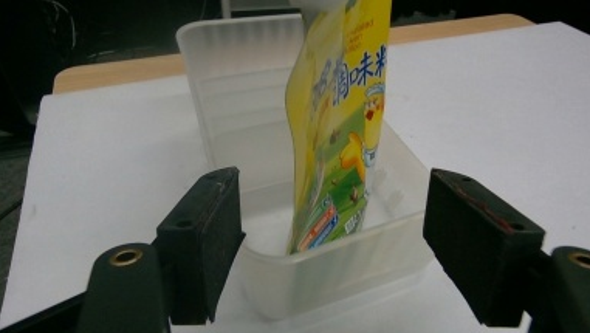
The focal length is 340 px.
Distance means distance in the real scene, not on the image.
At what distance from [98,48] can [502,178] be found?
1890 millimetres

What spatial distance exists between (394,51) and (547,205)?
0.925 feet

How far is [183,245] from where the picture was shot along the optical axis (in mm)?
68

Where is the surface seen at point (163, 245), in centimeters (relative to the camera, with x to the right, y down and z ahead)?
(-2.7, 1.6, 6.9)

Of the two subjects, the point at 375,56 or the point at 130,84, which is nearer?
the point at 375,56

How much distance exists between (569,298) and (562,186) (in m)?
0.317

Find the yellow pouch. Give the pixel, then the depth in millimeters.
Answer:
(338, 133), 192 millimeters

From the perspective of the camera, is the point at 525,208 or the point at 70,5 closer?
the point at 525,208

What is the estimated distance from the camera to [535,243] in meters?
0.067

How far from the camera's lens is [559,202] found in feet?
0.940

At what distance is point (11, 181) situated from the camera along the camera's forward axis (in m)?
1.152

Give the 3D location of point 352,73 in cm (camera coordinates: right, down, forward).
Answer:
(3.1, -5.1, 18.5)

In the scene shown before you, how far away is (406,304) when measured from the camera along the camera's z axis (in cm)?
21.6

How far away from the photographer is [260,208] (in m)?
0.266

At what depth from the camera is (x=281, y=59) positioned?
0.321 m

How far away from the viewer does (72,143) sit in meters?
0.311

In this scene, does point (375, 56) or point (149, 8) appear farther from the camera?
point (149, 8)

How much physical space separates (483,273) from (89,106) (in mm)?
386
